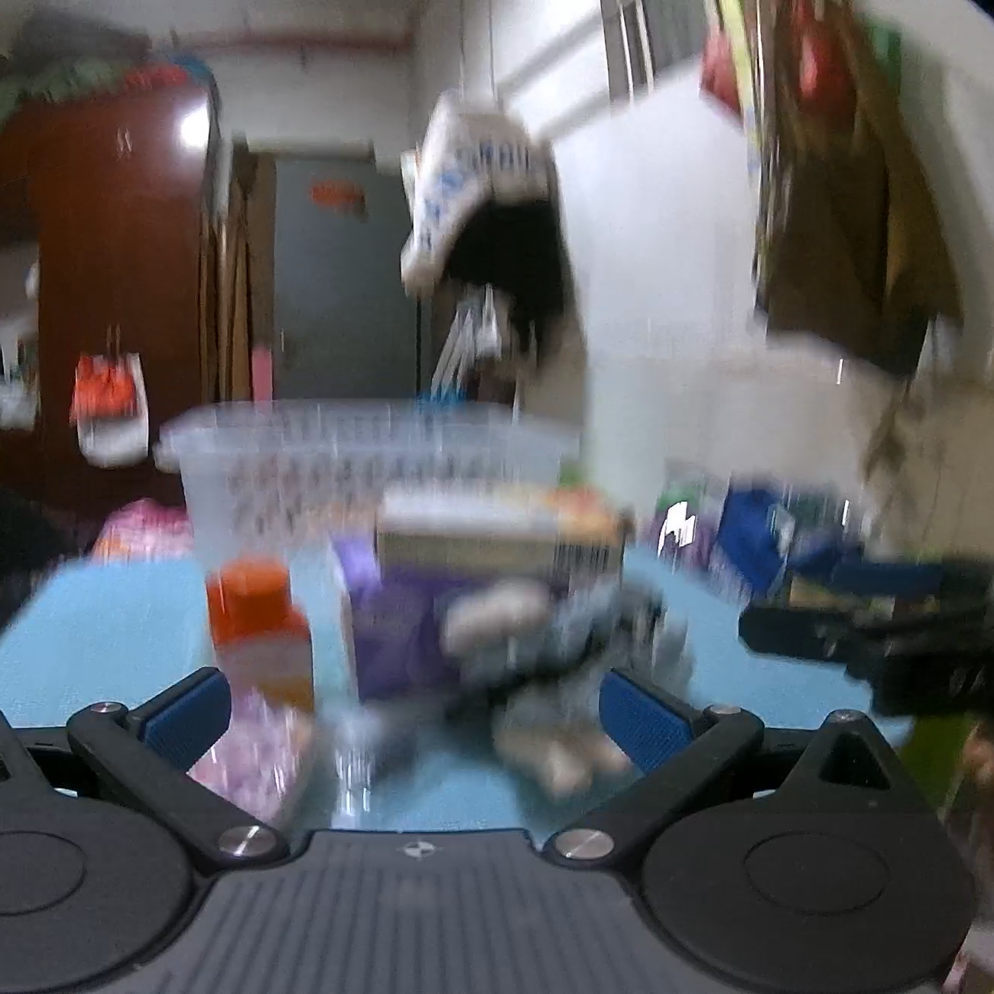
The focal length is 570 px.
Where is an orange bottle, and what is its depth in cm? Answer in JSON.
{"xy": [262, 636], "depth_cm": 25.2}
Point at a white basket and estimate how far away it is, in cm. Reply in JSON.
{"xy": [275, 478], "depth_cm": 33.7}
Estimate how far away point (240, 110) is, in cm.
236.4
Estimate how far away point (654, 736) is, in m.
0.108
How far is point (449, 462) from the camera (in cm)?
35.1
